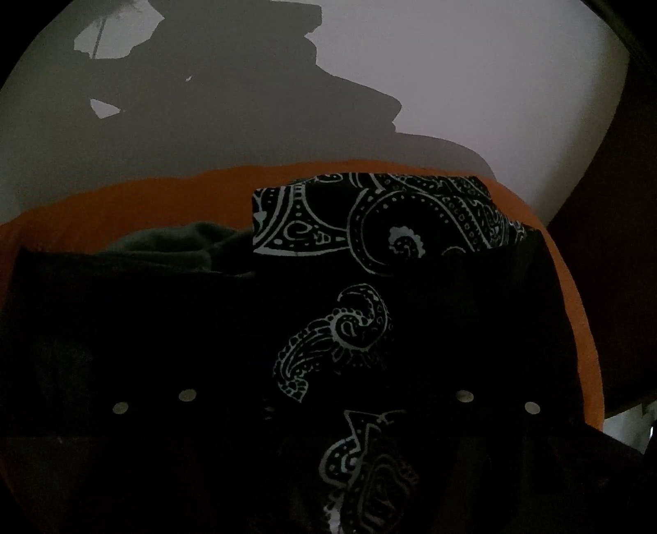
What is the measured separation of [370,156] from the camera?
45.6 centimetres

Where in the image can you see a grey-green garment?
[173, 242]

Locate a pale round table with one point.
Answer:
[452, 82]

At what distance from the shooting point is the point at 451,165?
1.576 ft

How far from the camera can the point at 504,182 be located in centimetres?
51.4

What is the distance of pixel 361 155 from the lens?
17.85 inches

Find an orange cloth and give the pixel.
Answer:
(144, 197)
